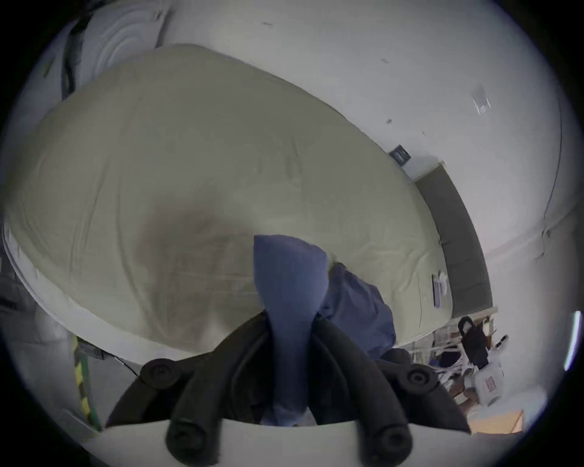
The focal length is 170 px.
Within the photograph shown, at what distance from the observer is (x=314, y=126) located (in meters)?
0.574

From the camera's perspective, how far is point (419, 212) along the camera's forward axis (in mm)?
868

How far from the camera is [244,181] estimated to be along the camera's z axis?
31.0 cm

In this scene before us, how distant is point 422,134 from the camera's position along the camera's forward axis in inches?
35.36

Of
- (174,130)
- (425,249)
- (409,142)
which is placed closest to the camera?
(174,130)

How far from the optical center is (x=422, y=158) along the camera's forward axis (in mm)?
1070

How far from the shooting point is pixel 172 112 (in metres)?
0.275

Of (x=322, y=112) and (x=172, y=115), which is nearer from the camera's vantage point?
(x=172, y=115)

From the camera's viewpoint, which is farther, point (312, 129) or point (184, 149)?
point (312, 129)

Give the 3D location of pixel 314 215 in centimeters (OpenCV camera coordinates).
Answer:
(4.9, -4.2, 37.1)

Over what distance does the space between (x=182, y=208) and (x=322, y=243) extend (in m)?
0.267

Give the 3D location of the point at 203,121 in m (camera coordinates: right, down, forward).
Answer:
(-0.207, -0.262, 0.310)

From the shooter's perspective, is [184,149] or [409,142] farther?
[409,142]

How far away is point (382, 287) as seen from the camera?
0.410 m

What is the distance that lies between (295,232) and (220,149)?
23.0cm

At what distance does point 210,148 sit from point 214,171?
0.214 ft

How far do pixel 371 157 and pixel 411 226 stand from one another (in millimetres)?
409

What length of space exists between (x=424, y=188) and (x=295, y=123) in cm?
121.2

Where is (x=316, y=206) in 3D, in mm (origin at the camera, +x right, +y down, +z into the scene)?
(54, -62, 383)

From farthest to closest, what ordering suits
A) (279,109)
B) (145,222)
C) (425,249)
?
(425,249) > (279,109) > (145,222)

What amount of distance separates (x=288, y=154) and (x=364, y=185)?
316 mm

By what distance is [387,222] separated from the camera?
1.842 feet

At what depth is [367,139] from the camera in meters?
0.942
